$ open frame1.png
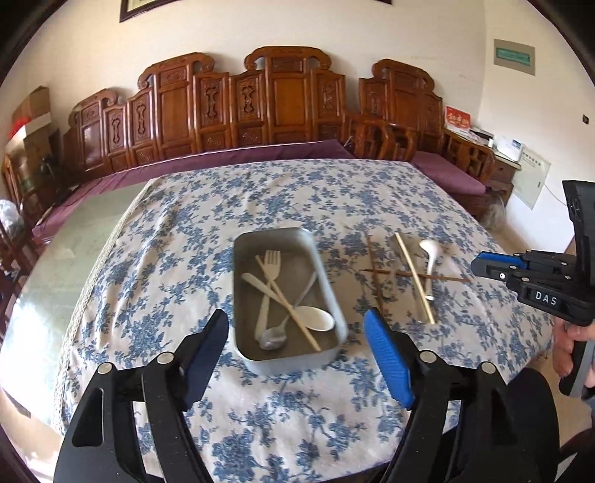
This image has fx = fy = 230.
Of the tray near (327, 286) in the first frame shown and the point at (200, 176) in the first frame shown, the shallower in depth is the tray near (327, 286) in the first frame shown.
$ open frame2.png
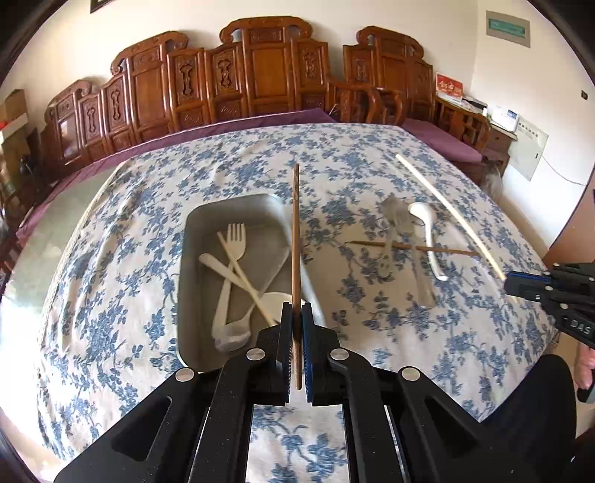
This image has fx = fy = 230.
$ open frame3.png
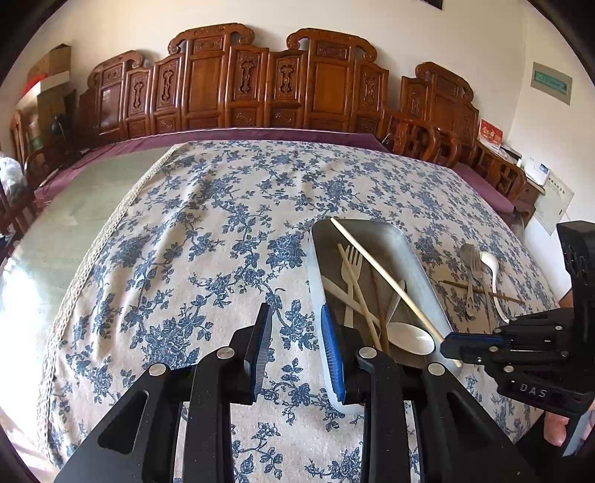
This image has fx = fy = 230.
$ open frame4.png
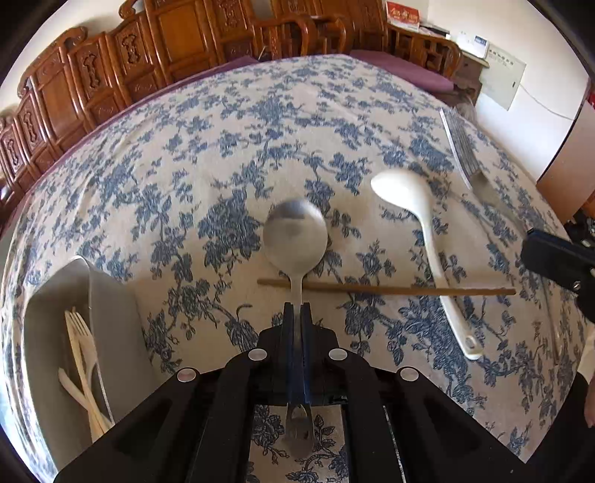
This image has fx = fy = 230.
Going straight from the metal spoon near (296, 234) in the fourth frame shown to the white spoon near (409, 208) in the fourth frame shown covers 0.09 m.
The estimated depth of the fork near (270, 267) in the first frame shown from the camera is 0.36 m.
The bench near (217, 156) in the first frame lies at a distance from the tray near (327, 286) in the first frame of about 1.09 m.
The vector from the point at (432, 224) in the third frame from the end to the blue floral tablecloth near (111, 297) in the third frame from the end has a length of 0.48 m.
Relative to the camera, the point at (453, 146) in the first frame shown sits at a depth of 1.21 m.
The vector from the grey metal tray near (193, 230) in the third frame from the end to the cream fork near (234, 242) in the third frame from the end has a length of 0.05 m.
